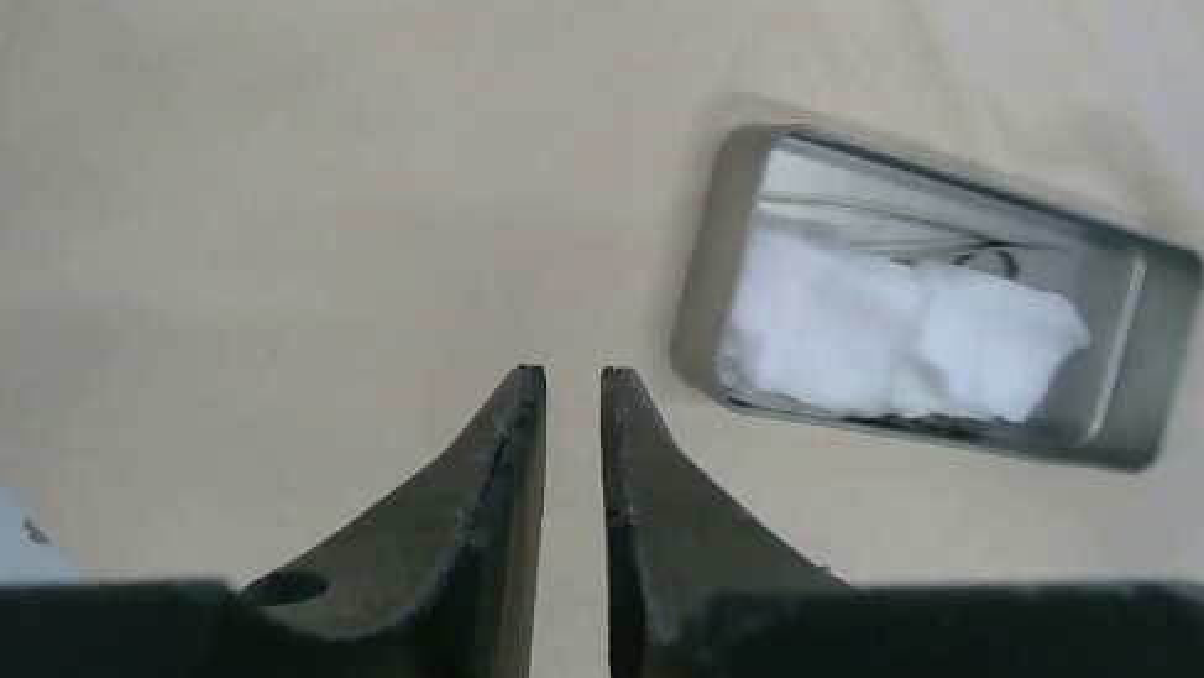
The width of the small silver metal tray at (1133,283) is 9.3 cm.
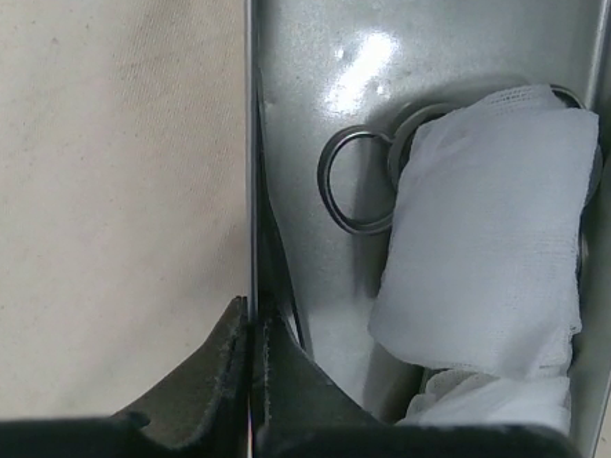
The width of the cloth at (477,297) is 4.4 cm.
